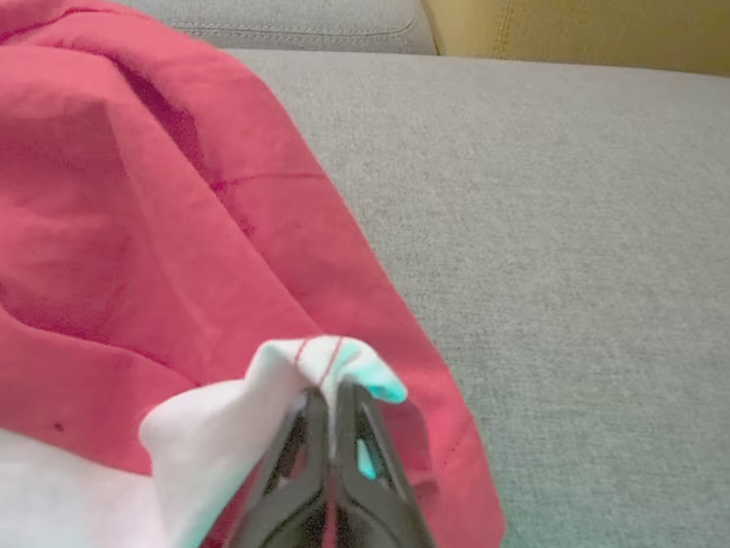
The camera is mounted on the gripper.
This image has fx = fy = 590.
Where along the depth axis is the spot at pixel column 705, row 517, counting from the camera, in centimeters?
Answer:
14.1
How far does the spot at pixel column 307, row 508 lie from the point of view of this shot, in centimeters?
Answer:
7.3
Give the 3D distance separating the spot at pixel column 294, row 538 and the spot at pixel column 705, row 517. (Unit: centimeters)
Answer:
11.8
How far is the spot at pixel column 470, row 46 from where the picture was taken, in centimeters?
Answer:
57.8
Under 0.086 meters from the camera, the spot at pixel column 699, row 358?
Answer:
No.
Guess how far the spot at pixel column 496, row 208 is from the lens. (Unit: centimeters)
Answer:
23.3
